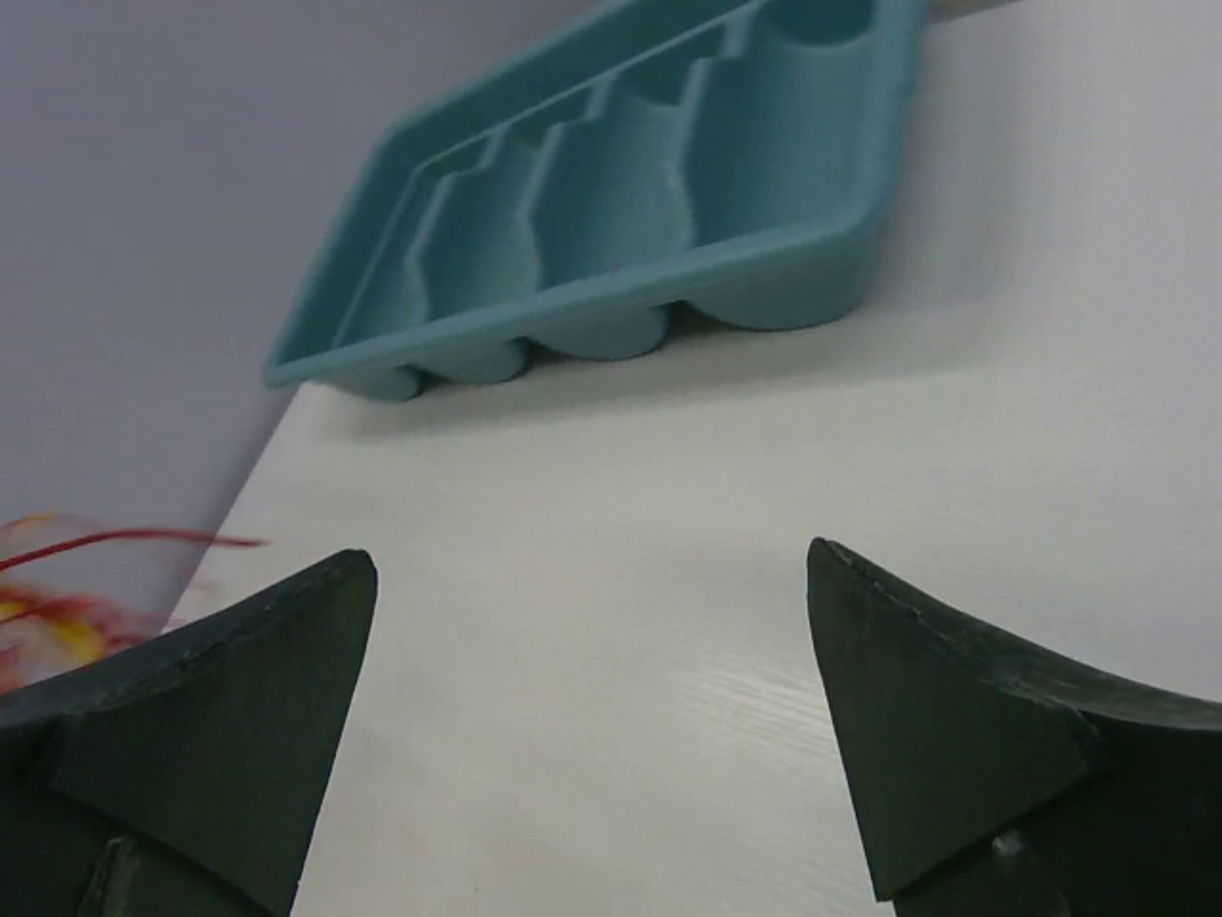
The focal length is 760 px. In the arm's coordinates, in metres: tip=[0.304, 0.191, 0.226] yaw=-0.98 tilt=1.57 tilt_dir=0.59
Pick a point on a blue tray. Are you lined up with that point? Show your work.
Blue tray: at (684, 151)
Where the gripper would land if lowered straight down: (912, 803)
Gap right in the picture ≈ -0.008 m
Gap up in the picture ≈ 0.315 m
Picture right, in the arm's axes = (cos(yaw), sin(yaw)) = (cos(-0.98), sin(-0.98)) = (0.557, -0.830)
Picture up, in the arm's axes = (-sin(yaw), cos(yaw)) = (0.830, 0.557)
Move = gap right × picture right + gap up × picture up = -0.008 × (0.557, -0.830) + 0.315 × (0.830, 0.557) = (0.257, 0.182) m
New position = tip + move = (0.304, 0.191) + (0.257, 0.182) = (0.561, 0.373) m
Distance to move = √(0.257² + 0.182²) = 0.315 m
Lined up (within 0.02 m)? 0.315 ≥ 0.02, so no
